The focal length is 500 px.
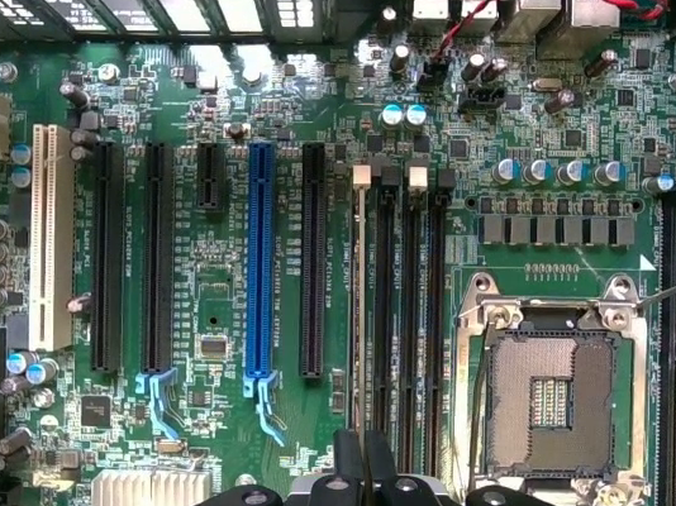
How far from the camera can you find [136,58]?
0.657ft

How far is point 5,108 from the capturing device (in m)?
0.19

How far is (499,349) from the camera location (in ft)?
0.65

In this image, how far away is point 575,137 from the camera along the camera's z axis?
202mm

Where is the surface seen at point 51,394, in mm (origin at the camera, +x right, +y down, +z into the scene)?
(-116, 57, 196)

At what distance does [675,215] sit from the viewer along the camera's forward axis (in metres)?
0.20

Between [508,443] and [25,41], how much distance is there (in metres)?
0.25

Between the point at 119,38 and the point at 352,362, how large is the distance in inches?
6.33

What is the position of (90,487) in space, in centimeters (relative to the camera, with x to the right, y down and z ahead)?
(-10.1, 9.6, 19.7)

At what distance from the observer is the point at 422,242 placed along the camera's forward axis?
0.20m

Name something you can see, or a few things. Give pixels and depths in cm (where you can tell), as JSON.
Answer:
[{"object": "ram", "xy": [357, 318]}, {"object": "processor socket", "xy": [546, 399], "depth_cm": 20.0}]

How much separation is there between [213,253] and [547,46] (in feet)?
0.50

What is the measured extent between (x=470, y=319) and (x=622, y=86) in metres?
0.11

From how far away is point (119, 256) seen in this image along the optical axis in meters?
0.20

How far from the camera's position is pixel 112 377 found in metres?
0.20
